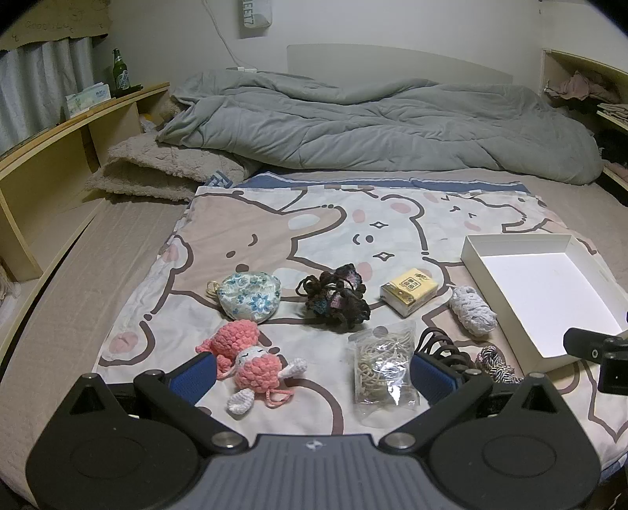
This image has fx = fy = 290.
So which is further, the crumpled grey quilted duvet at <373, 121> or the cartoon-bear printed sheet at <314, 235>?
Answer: The crumpled grey quilted duvet sits farther back.
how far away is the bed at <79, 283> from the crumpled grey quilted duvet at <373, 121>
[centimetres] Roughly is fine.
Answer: Looks like 98cm.
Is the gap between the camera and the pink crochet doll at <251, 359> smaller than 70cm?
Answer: Yes
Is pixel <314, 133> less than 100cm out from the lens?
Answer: Yes
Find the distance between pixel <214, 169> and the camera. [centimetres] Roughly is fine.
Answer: Estimated at 71cm.
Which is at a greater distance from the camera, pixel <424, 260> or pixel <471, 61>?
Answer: Pixel <471, 61> is further.
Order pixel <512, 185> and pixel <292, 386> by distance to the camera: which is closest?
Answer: Pixel <292, 386> sits closer.
